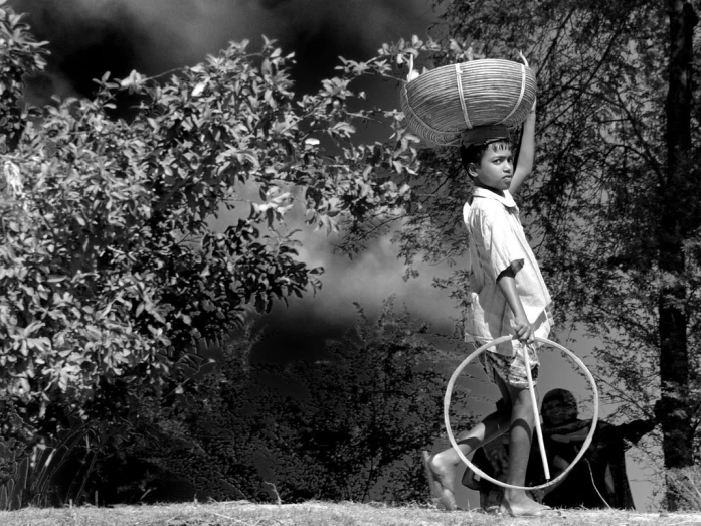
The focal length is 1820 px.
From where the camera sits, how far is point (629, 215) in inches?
656

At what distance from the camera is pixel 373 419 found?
19.0m

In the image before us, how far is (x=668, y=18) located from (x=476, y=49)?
250 centimetres

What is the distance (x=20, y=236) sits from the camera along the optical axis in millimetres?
10810

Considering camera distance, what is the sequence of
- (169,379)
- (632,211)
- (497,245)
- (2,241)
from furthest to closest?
1. (632,211)
2. (169,379)
3. (2,241)
4. (497,245)

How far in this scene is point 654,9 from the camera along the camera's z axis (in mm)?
19210

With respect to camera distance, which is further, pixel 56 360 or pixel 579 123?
pixel 579 123

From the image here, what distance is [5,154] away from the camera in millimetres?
11537

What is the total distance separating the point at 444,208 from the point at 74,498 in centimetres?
457

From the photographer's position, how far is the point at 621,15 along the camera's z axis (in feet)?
58.8

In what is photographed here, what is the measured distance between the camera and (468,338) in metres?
8.62

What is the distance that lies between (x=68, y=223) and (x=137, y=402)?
209 centimetres

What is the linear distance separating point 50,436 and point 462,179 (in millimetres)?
6709

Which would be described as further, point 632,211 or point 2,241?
point 632,211

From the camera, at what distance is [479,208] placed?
8522 millimetres

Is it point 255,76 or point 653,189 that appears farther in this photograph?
point 653,189

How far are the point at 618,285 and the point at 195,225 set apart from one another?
4.98 m

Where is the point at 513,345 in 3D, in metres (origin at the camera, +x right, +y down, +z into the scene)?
(0.73, 0.37, 8.17)

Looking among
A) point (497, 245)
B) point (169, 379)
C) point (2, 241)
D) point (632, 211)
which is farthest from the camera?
point (632, 211)

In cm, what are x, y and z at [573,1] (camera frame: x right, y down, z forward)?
(210, -246, 1712)

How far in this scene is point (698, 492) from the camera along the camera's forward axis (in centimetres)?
1108

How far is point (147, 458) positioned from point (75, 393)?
7.40 m

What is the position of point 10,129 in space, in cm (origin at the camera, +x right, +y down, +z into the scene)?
(-225, -89, 1209)
